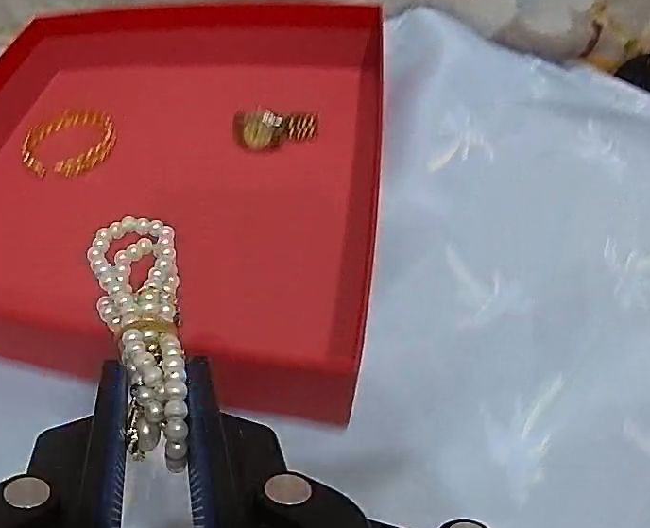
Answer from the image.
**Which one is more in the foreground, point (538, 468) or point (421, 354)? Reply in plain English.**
In the comparison between point (538, 468) and point (421, 354), the closer to the camera is point (538, 468).

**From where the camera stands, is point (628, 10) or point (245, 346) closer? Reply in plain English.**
Point (628, 10) and point (245, 346) differ in depth, and the closer of them is point (245, 346).

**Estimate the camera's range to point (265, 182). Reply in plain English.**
Measured from the camera, point (265, 182) is 306 millimetres away.

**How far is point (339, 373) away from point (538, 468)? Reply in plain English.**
The 3D distance between point (339, 373) and point (538, 468) comes to 99 millimetres.

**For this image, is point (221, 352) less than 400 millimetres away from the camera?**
yes

